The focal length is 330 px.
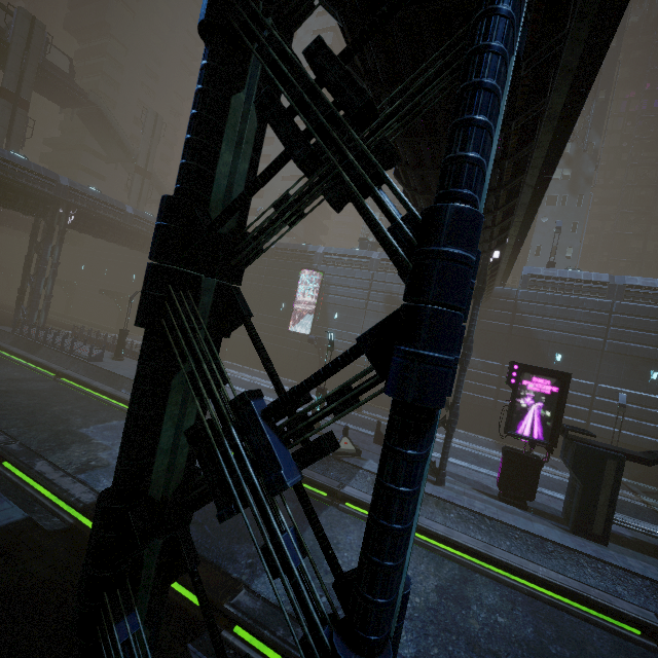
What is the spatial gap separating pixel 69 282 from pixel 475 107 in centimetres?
6039

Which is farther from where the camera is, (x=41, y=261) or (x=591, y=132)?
(x=591, y=132)

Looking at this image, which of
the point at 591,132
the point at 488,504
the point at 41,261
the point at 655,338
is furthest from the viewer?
the point at 591,132

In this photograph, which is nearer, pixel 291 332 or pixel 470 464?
pixel 470 464

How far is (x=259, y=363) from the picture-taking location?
1383 inches

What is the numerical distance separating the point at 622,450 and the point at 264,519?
15.9 metres

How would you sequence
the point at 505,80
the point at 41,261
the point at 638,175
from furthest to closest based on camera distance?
the point at 638,175, the point at 41,261, the point at 505,80

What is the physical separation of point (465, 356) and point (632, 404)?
17459mm

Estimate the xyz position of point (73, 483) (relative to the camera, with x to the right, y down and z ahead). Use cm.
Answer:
(-769, 466, 991)

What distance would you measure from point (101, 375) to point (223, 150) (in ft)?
79.0

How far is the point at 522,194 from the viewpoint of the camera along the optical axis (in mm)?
12164

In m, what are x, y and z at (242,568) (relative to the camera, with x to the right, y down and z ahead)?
(-2.37, 6.52, 8.98)

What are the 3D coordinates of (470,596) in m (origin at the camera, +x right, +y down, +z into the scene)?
(4.17, 7.91, 9.71)

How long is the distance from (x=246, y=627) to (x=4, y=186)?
34.4 m

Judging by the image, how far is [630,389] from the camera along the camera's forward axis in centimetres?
2292

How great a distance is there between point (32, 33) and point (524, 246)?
58743 mm

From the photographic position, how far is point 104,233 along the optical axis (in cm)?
3272

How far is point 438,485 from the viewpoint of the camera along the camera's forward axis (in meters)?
14.6

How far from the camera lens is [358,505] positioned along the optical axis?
42.4ft

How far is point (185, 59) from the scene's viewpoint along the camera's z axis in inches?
2491

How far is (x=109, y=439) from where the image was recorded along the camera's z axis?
14.8 meters

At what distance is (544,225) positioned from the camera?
124 feet

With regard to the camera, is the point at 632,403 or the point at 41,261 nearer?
the point at 632,403
